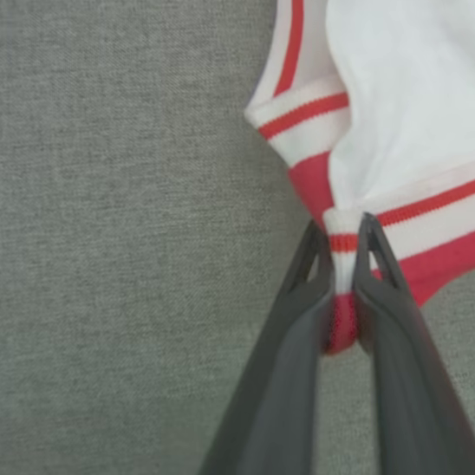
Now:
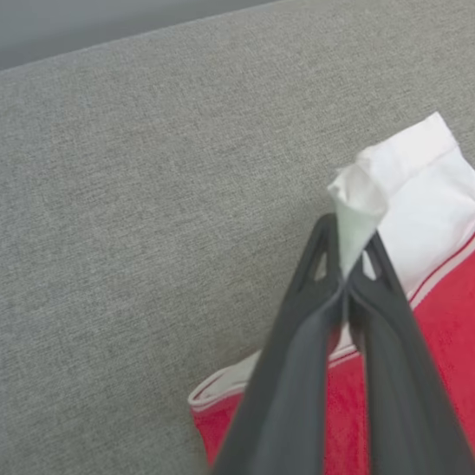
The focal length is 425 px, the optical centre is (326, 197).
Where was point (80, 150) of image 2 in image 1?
out of view
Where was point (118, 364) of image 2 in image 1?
out of view
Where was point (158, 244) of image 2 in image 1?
out of view
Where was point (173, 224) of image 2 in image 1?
out of view
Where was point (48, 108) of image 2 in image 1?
out of view
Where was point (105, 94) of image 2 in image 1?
out of view
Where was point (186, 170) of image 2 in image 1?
out of view
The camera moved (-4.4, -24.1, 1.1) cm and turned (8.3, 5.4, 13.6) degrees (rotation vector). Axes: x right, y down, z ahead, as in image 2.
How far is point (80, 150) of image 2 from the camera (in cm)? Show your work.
Same point in image 1: out of view, so can't triangulate
Depth ≈ 21.5 cm
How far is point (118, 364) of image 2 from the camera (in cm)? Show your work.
Same point in image 1: out of view, so can't triangulate
Depth ≈ 17.7 cm
